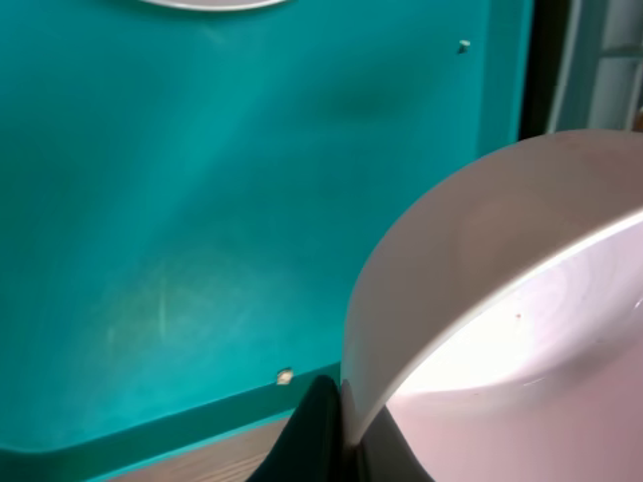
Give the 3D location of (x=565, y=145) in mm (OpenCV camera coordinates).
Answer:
(47, -18, 80)

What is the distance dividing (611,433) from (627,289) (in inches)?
1.64

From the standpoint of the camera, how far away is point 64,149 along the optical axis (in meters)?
0.174

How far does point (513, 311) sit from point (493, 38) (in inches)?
6.48

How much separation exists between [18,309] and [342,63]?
177 mm

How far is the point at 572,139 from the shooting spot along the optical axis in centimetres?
8.3

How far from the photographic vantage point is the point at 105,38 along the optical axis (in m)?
0.165

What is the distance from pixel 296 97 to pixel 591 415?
165 millimetres

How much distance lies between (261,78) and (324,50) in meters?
0.031

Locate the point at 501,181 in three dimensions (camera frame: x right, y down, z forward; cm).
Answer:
(3.4, -1.1, 7.9)

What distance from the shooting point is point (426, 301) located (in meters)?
0.067

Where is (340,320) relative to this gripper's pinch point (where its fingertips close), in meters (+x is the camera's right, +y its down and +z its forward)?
(0.008, 0.012, 0.158)

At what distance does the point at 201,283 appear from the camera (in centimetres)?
21.5

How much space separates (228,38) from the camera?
17.9 centimetres

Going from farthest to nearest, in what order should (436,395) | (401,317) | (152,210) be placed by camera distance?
(152,210) > (436,395) > (401,317)

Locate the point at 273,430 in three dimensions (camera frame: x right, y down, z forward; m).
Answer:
(-0.029, 0.118, 0.272)

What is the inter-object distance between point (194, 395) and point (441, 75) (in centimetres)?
21.2

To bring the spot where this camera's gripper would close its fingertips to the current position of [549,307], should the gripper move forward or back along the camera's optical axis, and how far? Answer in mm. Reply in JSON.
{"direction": "forward", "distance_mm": 22}

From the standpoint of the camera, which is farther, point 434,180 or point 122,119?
point 434,180

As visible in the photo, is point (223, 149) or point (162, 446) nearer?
point (223, 149)

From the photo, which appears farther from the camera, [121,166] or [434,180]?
[434,180]

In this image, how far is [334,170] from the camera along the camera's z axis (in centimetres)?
21.7

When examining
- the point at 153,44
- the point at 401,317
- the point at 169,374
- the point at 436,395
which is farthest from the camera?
the point at 169,374

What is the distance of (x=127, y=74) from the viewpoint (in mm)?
172

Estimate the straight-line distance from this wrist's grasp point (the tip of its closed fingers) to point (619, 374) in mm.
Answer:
87

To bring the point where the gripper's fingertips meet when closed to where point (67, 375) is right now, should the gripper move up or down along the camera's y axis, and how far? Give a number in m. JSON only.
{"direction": "down", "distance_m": 0.029}

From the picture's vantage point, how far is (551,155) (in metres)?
0.078
